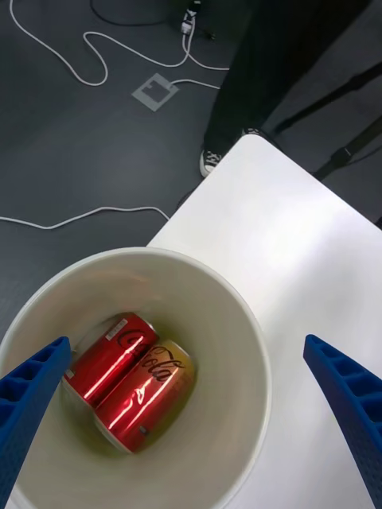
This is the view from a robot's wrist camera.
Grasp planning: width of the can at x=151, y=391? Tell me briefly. Edge to edge, the can at x=151, y=391 spans 6.4 centimeters.
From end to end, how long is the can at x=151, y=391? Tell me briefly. The true length of the can at x=151, y=391, not its pixel size, is 11.9 centimeters.
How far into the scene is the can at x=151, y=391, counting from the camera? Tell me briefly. The depth of the can at x=151, y=391 is 33.8 centimeters.
